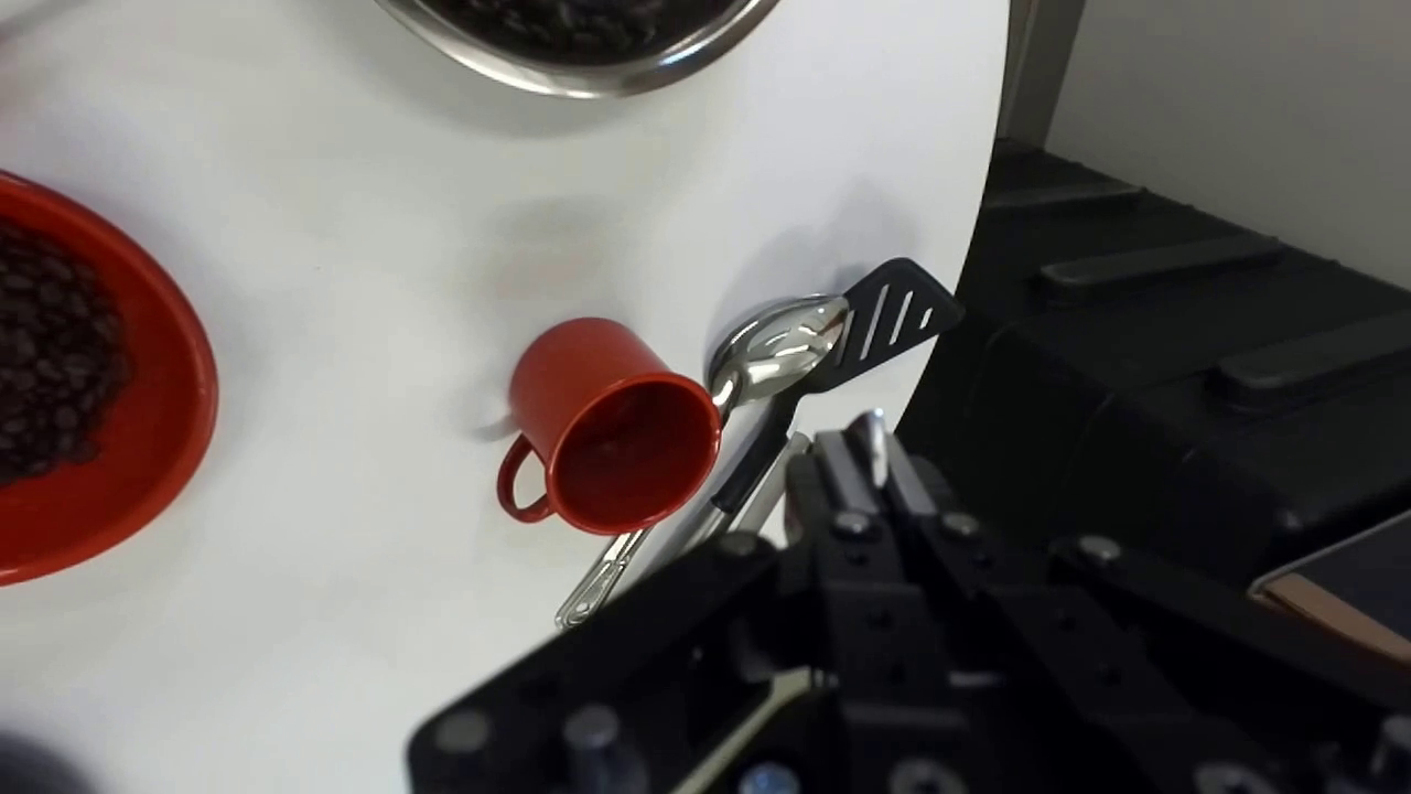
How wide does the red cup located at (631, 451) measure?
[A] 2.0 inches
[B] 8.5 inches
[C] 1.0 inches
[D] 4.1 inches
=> [D]
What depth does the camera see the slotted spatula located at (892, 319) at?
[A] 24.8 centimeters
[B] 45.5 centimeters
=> [B]
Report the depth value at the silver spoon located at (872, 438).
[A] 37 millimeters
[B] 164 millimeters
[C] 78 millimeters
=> [B]
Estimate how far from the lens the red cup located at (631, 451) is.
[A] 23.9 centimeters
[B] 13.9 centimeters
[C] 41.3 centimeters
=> [C]
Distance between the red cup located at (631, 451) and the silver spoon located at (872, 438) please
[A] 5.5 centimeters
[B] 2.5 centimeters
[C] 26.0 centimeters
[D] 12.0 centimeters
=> [C]
